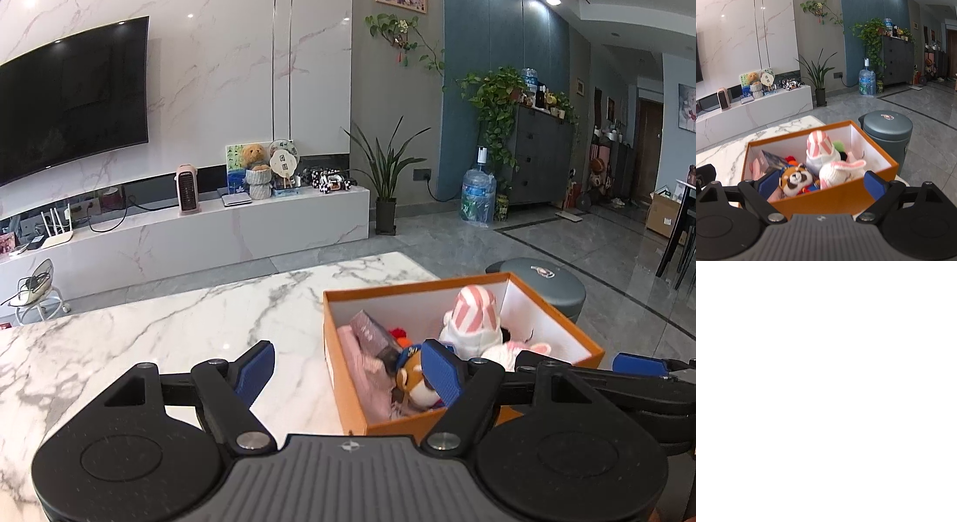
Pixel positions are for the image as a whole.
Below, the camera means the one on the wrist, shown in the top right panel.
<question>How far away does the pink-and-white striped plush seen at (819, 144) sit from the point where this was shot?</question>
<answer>12.7 inches</answer>
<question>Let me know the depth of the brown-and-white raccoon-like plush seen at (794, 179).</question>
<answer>11.9 inches</answer>
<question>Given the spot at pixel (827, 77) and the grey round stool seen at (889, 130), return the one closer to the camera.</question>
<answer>the grey round stool seen at (889, 130)</answer>
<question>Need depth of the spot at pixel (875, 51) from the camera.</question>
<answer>87.2 inches</answer>
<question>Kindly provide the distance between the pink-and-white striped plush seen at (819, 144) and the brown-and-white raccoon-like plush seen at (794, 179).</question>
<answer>3.5 inches</answer>
